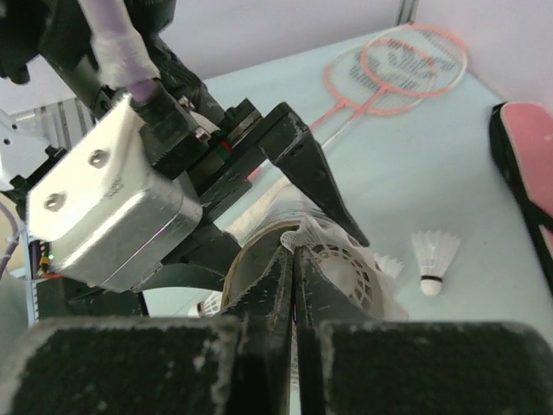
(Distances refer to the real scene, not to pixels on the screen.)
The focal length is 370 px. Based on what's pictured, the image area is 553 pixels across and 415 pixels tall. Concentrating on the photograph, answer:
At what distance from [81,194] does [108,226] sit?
0.53 inches

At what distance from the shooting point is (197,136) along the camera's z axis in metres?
0.112

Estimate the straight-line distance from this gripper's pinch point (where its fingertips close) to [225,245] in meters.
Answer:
0.100

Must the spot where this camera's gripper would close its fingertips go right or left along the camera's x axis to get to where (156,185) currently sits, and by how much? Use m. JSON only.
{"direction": "left", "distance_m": 0.040}

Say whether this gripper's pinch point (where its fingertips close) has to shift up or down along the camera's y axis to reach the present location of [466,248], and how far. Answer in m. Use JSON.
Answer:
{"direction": "down", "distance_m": 0.040}

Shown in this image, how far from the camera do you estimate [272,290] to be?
0.096m

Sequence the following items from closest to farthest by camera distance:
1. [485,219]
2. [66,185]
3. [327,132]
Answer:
[66,185] → [485,219] → [327,132]

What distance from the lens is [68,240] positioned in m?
0.107

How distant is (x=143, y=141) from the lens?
0.376 feet

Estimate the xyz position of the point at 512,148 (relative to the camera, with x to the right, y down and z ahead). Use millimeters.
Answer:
(388, -97, 588)

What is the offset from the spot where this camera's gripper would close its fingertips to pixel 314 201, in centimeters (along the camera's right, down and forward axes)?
(1.4, -2.2, 4.8)

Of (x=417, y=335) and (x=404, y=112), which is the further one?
(x=404, y=112)

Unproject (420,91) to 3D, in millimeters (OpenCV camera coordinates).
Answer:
(274, -221, 692)

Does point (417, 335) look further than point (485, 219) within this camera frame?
No

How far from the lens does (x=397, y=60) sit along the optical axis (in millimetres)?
744

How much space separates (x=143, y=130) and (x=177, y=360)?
9.7 cm

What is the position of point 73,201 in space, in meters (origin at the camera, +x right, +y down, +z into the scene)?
(-0.058, -0.002, 0.110)

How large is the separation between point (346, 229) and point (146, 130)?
13.9 cm

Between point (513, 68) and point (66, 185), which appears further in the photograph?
point (513, 68)

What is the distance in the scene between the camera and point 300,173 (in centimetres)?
17.9

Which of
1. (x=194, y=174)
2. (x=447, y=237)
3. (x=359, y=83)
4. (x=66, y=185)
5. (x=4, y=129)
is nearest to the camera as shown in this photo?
(x=66, y=185)

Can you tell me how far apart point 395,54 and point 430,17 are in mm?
156

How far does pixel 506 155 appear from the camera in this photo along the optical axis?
1.929ft

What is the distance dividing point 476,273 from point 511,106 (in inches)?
13.51

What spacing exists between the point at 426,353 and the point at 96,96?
201 mm

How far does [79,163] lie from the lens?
0.116 meters

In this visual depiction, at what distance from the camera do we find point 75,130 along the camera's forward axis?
0.661 metres
